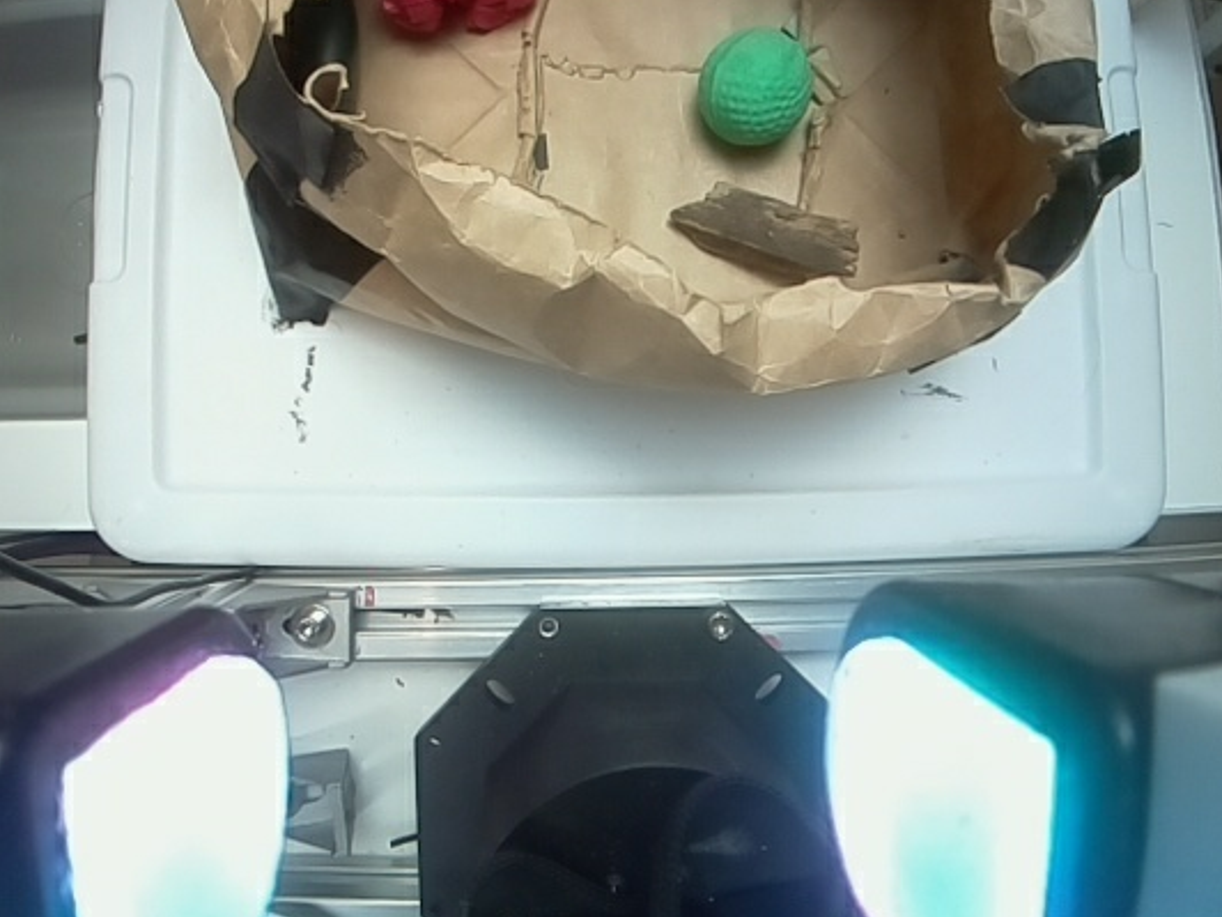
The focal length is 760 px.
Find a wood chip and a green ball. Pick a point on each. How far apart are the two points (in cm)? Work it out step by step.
Wood chip: at (766, 233), depth ≈ 27.2 cm
Green ball: at (756, 86), depth ≈ 25.9 cm
Gap across the image ≈ 4.9 cm
Depth gap = 27.2 - 25.9 = 1.3 cm
Total distance = √(gap across the image² + depth gap²) = √(4.9² + 1.3²) = 5.1 cm
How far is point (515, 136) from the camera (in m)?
0.288
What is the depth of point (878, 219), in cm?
28.1
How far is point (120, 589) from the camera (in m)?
0.293
